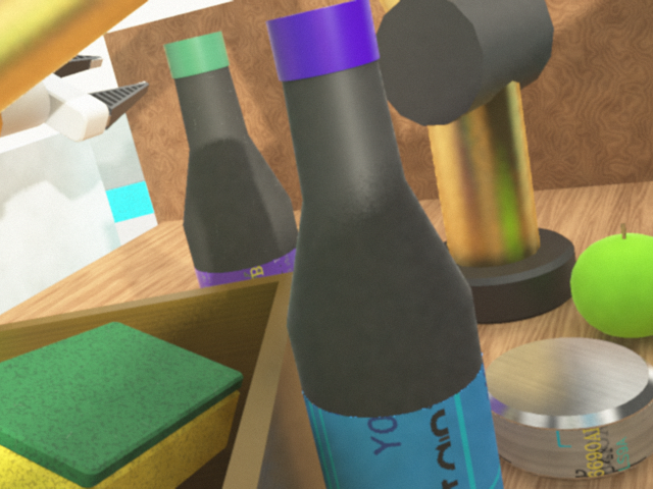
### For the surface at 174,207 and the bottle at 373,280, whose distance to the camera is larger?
the surface at 174,207

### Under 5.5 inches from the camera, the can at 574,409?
no

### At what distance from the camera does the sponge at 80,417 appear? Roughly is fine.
9 inches

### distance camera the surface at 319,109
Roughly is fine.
8 inches

